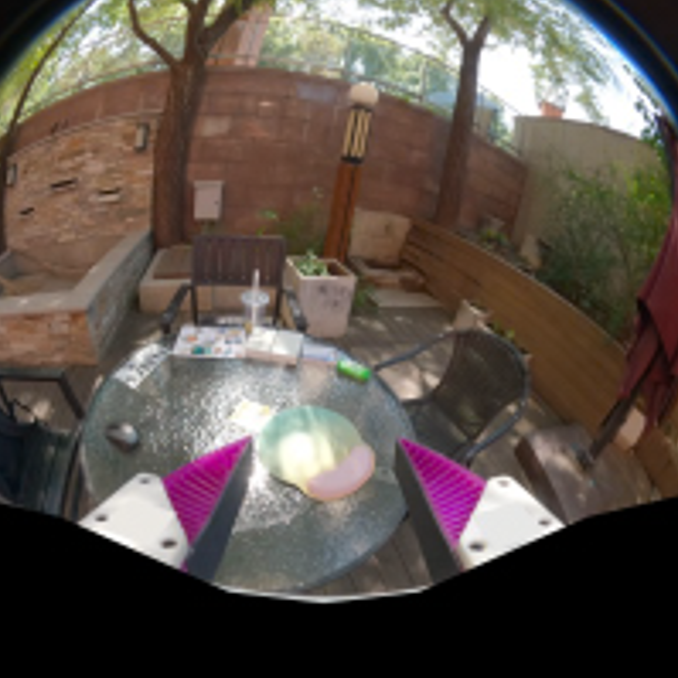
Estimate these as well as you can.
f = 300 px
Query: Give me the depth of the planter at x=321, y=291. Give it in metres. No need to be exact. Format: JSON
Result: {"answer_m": 2.1}
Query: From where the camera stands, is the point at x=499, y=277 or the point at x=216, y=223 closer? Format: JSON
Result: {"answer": "point at x=499, y=277"}
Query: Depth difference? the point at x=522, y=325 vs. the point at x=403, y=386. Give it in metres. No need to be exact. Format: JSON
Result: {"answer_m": 0.3}
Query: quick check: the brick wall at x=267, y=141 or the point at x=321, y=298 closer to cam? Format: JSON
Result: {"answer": "point at x=321, y=298"}
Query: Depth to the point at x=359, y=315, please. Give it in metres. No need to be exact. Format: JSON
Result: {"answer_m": 2.9}
